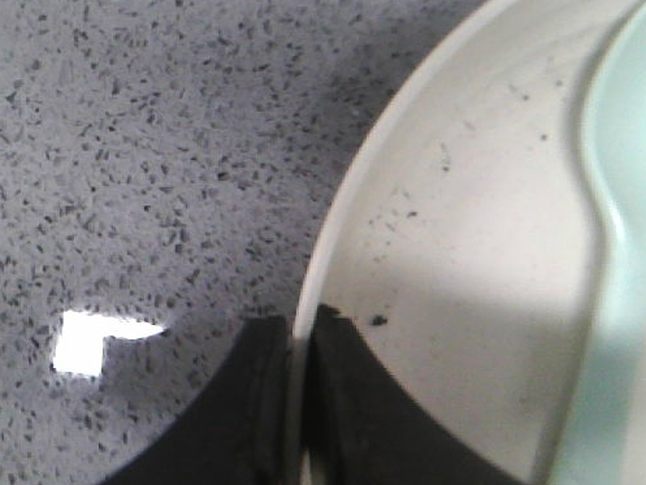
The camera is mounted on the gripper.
> Can you tell me which is farther away, the surface at 390,410 or the surface at 566,220?
The surface at 566,220.
> Tell me how far into the scene the surface at 326,169 sits, measured from the camera. In millimetres, please.
163 mm.
> Tell me by how much the surface at 181,120 is farther from the camera than the surface at 341,418. In millimetres, please.
76 mm.
> What's the distance to the surface at 83,398 from the camera position in millimetres?
161 mm.
> What is the distance between the camera and the surface at 302,369 in millimetres?
117 mm.
